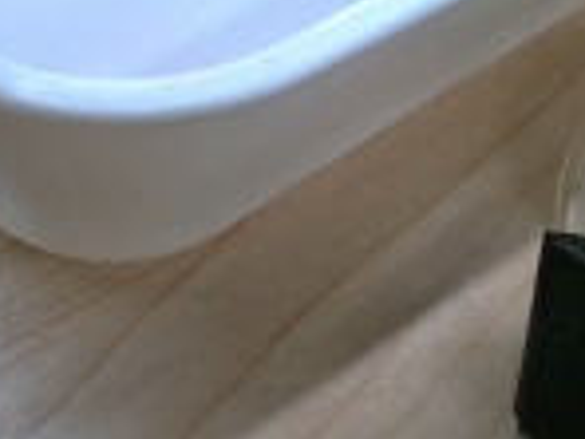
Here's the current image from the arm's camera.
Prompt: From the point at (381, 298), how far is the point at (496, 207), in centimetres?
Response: 2.1 centimetres

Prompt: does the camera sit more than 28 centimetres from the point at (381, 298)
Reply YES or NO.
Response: NO

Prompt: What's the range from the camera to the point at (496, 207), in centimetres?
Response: 12.6 centimetres

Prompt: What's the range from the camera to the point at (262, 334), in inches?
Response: 4.4 inches

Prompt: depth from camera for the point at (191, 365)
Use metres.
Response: 0.108 metres

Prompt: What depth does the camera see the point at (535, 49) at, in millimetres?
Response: 137 millimetres

